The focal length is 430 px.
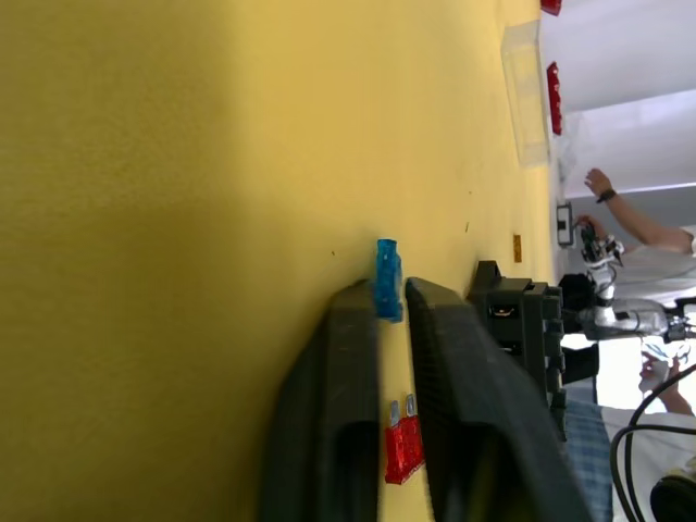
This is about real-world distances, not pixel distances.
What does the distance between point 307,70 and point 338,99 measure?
0.040 ft

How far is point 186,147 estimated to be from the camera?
0.205 ft

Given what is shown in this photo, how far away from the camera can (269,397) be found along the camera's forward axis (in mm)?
72

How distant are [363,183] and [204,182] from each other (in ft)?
0.16

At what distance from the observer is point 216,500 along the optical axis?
0.207ft

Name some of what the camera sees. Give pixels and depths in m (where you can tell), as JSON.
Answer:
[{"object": "small blue fuse", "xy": [388, 281], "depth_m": 0.097}, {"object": "clear cover", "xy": [524, 92]}]

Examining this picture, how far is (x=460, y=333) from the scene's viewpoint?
0.07 m

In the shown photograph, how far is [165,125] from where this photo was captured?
0.06m

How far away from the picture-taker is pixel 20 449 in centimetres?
4.4

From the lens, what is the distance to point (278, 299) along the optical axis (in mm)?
76

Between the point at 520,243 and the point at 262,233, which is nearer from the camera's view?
the point at 262,233

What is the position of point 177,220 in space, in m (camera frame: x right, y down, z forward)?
(-0.024, -0.005, 0.061)

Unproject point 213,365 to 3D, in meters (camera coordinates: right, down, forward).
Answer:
(-0.020, 0.017, 0.064)

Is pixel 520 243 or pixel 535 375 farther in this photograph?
pixel 520 243

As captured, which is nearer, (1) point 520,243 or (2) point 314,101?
(2) point 314,101

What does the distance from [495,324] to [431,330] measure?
131 millimetres

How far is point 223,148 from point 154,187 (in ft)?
0.04

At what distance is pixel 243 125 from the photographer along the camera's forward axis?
0.07 meters
